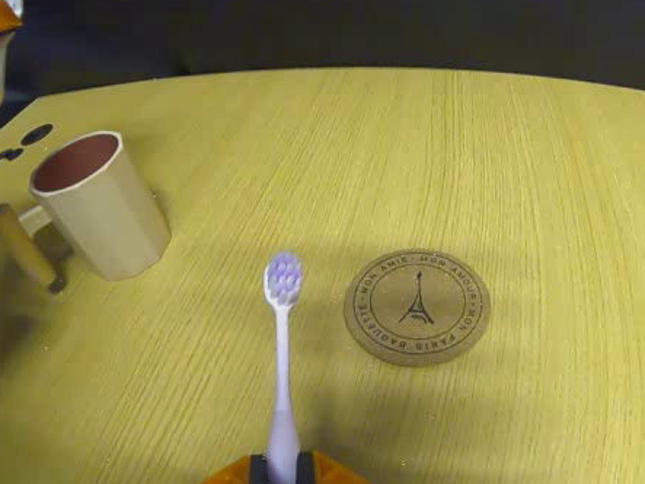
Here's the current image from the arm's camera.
> Find the distance between the round brown coaster at (418, 306) and the camera.
Options: 41.4 cm | 28.2 cm
28.2 cm
> What depth does the camera see the beige cup at (98, 203) at?
Options: 4.1 cm | 15.1 cm | 7.9 cm | 29.1 cm
29.1 cm
> The wooden handle at (22, 244) and the round brown coaster at (418, 306): distance?
Options: 16.5 cm | 9.7 cm | 5.7 cm | 28.2 cm
28.2 cm
> Estimate depth: pixel (612, 164).
Options: 35.7 cm | 52.3 cm | 76.5 cm | 111.9 cm
35.7 cm
> Roughly how far is the beige cup at (98, 203) from the wooden table at (610, 451) in the actual scene?
Options: 152.5 cm | 36.2 cm | 74.3 cm | 17.6 cm
36.2 cm
> Range to the wooden table at (610, 451)?
Options: 19.5 cm | 31.6 cm
19.5 cm
> Need to know if pixel (466, 268) is further from the camera than pixel (213, 461).
Options: Yes | No
Yes
